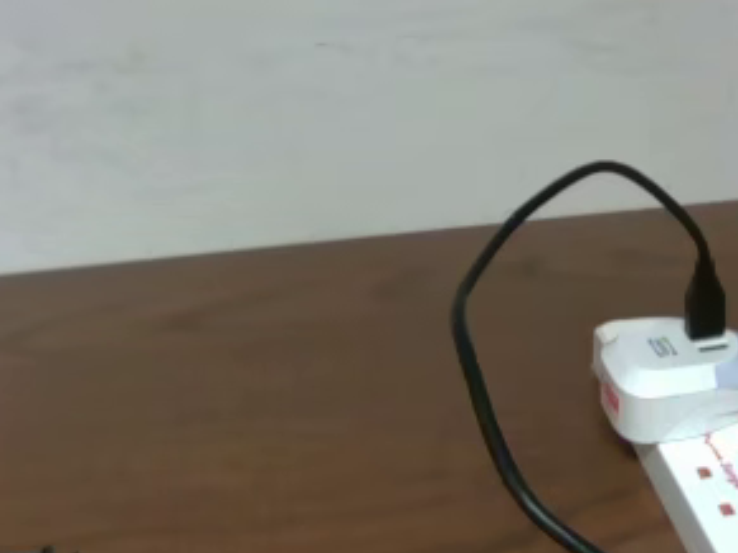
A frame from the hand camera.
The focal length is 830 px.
what depth is the surface at (549, 148) at
In centimetres, please. Tell me briefly.
Answer: Roughly 61.4 cm from the viewpoint.
camera to the surface at (414, 260) distance pls
In centimetres, please. Tell me briefly.
Answer: 60.1 cm from the camera.
the depth at the surface at (434, 277)? In centimetres, please. Tell me briefly.
Answer: About 57.1 cm from the camera.
How far is the surface at (323, 270) from where the picture was taken? In centimetres, please. Tell me briefly.
Answer: About 60.0 cm from the camera.
Where along the depth axis is the surface at (665, 92), counting from the camera? In centimetres, please. Tell me briefly.
Answer: 59.5 cm.
Is the separation between the surface at (414, 100) and the camera under 100 cm?
Answer: Yes.
